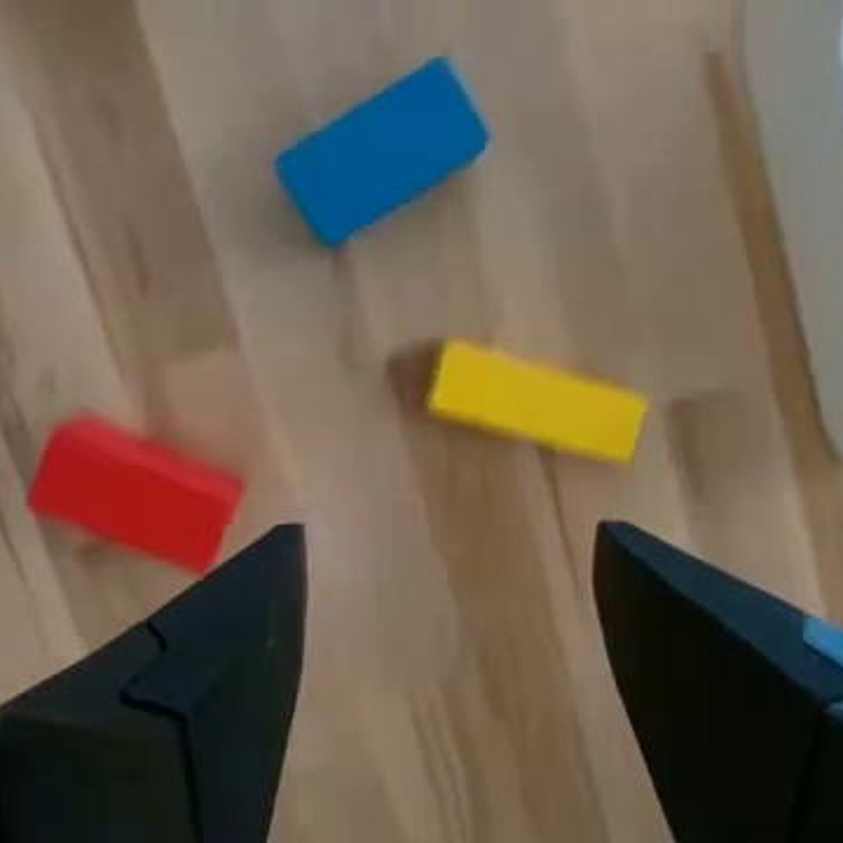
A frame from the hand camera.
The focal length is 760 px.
### If the red bar block seen at (134, 492)'s image x-coordinate (increasing rightward) were mistakenly reported using the blue bar block seen at (380, 151)'s, would the value be too small or too large?
Too large

### After a horizontal flip of the picture, which one should I tell a viewer is the rightmost, the red bar block seen at (134, 492) or the blue bar block seen at (380, 151)?
The red bar block

### Rotating the picture 90 degrees counterclockwise, which would sit farther left, the short yellow bar block seen at (537, 399) or the blue bar block seen at (380, 151)?
The blue bar block

